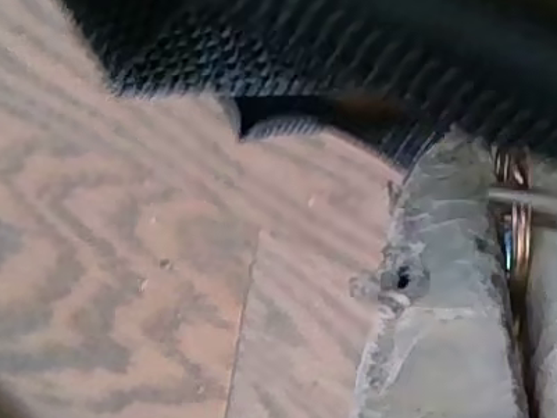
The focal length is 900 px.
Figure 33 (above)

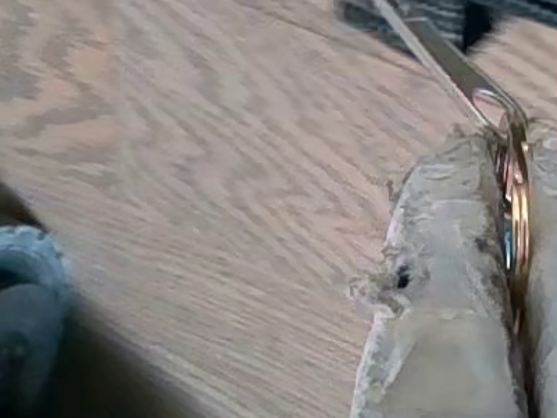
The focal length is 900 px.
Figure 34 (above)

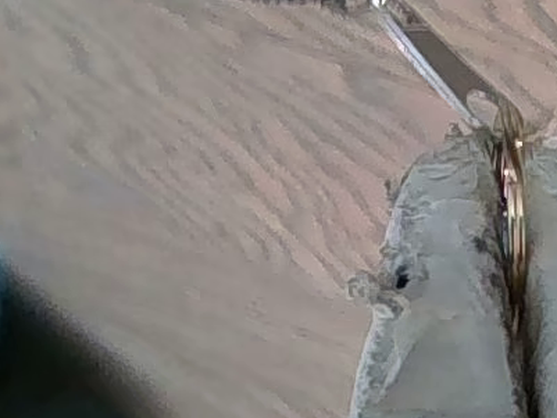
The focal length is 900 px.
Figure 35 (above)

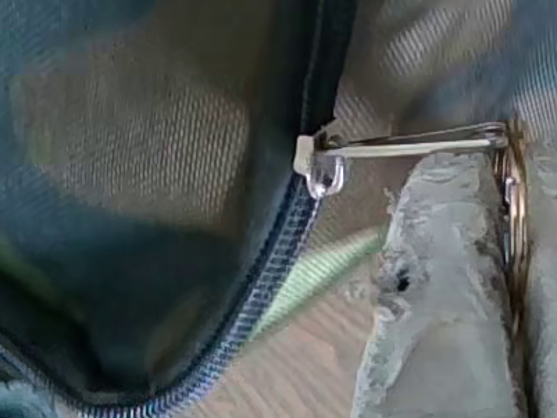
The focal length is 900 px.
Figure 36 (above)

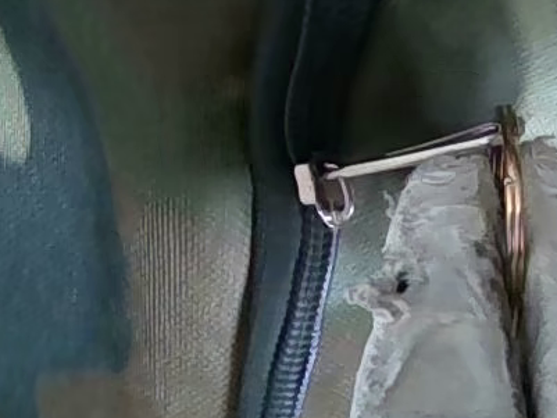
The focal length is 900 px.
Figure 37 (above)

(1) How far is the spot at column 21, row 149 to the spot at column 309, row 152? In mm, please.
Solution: 70 mm
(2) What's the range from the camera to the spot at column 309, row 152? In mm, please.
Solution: 140 mm
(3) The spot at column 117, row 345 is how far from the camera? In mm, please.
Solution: 181 mm
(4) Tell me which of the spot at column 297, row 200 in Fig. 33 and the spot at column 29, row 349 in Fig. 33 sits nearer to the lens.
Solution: the spot at column 297, row 200 in Fig. 33
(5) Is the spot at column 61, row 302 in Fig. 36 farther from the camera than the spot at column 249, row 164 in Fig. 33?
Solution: nope
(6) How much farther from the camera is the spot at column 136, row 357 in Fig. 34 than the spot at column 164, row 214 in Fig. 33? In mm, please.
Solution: 205 mm
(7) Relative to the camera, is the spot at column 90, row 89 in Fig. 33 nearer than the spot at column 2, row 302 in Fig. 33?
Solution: yep
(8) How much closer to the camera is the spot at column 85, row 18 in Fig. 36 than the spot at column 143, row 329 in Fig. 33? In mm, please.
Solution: 201 mm
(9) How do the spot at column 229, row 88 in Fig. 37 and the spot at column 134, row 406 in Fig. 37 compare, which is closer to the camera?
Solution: the spot at column 229, row 88 in Fig. 37
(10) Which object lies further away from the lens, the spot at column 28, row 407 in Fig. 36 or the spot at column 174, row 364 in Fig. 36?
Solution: the spot at column 28, row 407 in Fig. 36
